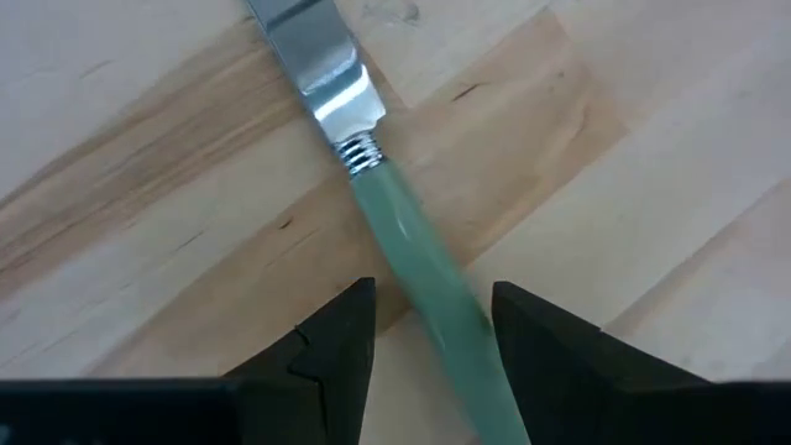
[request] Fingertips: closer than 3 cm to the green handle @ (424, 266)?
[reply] yep
